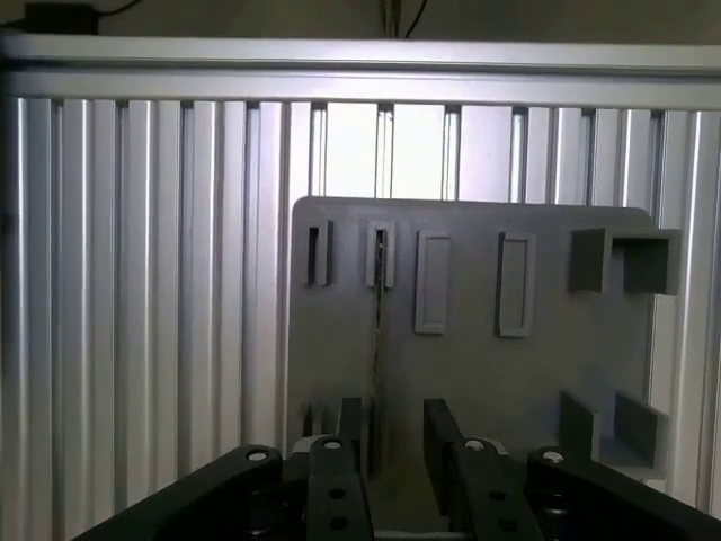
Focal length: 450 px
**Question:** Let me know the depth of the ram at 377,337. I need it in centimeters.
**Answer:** Roughly 25.7 centimeters

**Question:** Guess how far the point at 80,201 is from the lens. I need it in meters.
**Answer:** Roughly 0.270 meters

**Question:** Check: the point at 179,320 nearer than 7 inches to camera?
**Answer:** No

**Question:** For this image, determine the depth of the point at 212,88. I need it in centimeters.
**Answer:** Roughly 26.5 centimeters

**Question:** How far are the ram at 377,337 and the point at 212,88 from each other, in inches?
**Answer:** Roughly 7.0 inches

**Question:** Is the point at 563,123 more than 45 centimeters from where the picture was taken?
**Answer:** No

